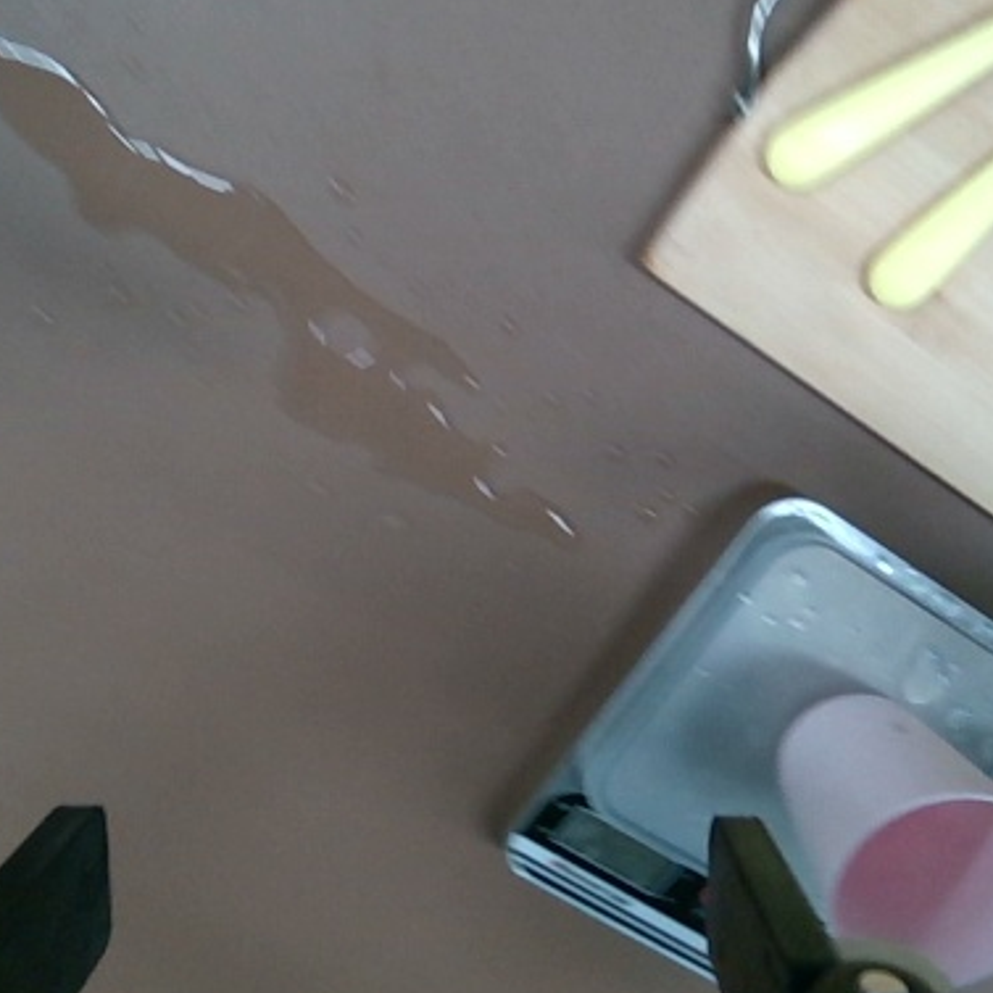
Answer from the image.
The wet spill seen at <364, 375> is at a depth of 39.6 centimetres.
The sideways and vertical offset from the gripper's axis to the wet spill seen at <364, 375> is 3.3 centimetres to the left and 8.4 centimetres up.
